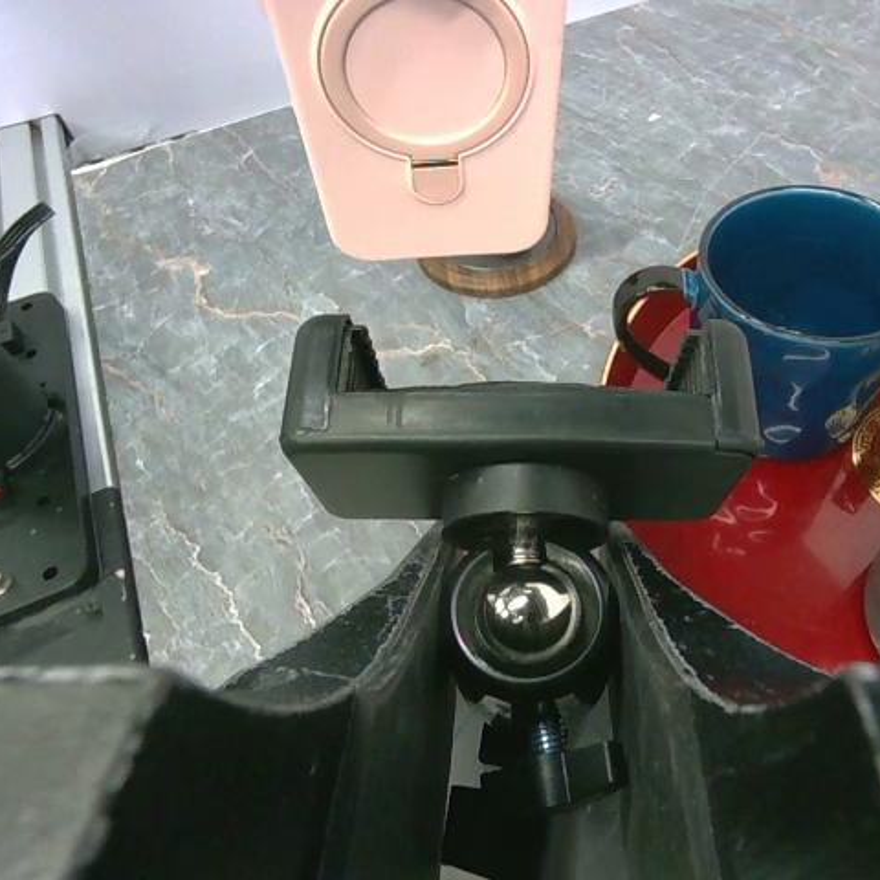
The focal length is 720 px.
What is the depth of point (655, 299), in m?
0.356
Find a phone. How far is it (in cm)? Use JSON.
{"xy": [426, 99], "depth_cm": 19.5}
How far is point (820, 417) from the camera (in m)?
0.287
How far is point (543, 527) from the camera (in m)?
0.113
